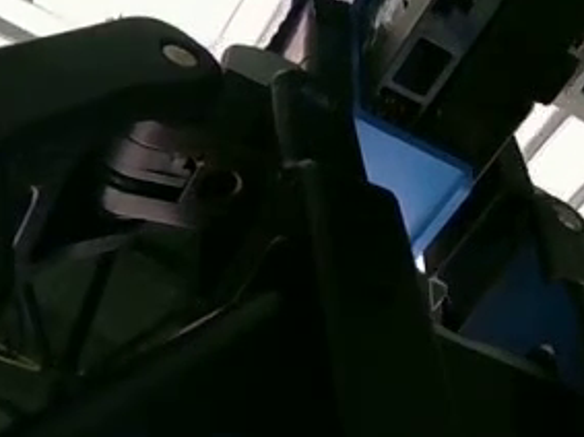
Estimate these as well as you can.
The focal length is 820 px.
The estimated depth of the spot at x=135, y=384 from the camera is 0.071 metres.
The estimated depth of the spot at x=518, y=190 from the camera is 0.128 metres.
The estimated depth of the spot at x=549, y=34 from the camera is 0.117 metres.
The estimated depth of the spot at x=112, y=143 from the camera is 0.103 metres.
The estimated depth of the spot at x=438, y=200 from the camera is 0.128 metres.
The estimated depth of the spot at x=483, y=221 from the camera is 0.132 metres.
